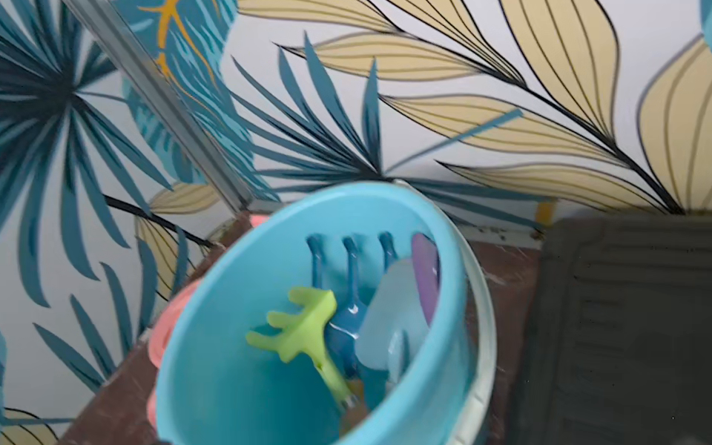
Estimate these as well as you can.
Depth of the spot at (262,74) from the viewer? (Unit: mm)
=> 609 millimeters
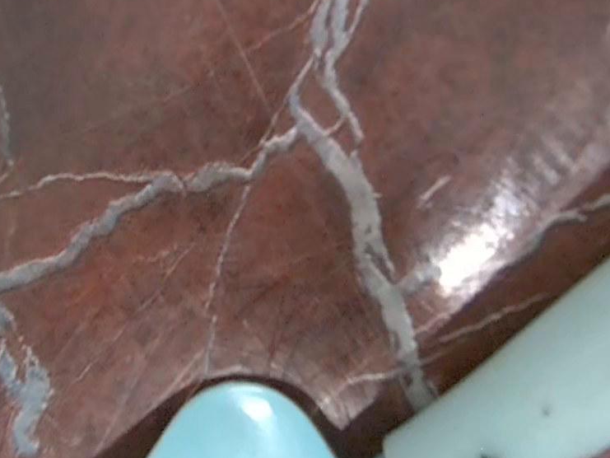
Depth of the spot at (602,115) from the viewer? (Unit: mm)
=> 110 millimeters
